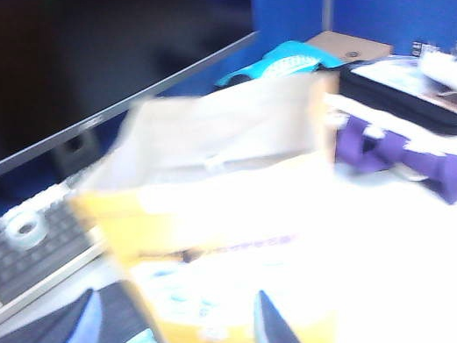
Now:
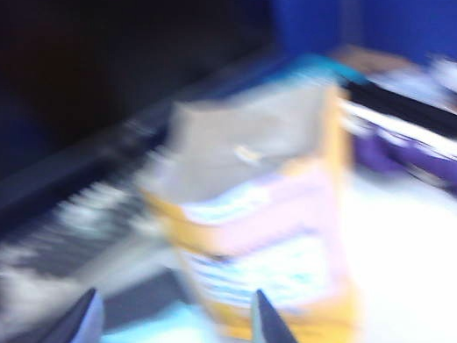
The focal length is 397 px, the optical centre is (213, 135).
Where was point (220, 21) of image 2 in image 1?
out of view
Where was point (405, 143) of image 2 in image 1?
[392, 140]
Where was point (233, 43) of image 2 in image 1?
[204, 23]
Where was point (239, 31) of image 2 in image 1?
[211, 9]
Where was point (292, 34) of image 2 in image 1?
[269, 17]
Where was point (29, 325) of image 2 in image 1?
out of view
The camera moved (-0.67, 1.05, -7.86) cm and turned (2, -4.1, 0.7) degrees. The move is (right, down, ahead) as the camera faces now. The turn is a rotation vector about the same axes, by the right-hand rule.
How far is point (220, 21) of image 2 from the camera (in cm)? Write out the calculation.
Same point in image 1: out of view, so can't triangulate
Depth ≈ 60.9 cm
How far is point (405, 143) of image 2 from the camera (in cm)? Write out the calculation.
Same point in image 1: (392, 140)
Lens distortion: small
Corrected for the turn = (392, 140) rotated by (-2, 4.1, -0.7) degrees = (428, 152)
Disparity in x = 428 - 405 = 23 px
Pixels from centre = 428 - 213 = 215 px
Depth = (focal length * move right - pixels from centre * move ahead) / disparity = (397 * (-0.67) - 215 * (-7.86)) / 23 = (-265.99 - (-1689.9)) / 23 = 1423.91 / 23 = 61.9 cm
